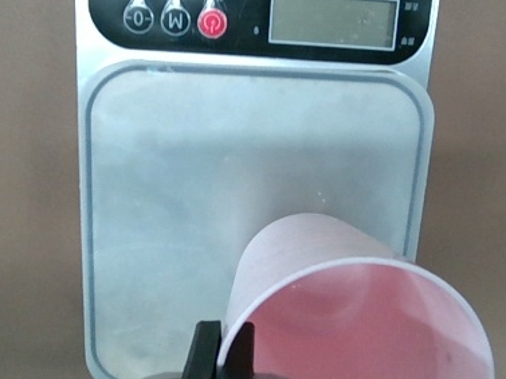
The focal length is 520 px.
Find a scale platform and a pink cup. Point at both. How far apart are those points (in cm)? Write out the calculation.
Scale platform: at (254, 58), depth ≈ 21.3 cm
Pink cup: at (355, 320), depth ≈ 22.3 cm
Gap in the image plane ≈ 11.9 cm
Depth gap = 22.3 - 21.3 = 1.0 cm
Straight-line distance = √(gap in the image plane² + depth gap²) = √(11.9² + 1.0²) = 11.9 cm
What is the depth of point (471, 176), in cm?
26.1
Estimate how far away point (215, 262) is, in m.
0.221
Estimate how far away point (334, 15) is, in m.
0.213
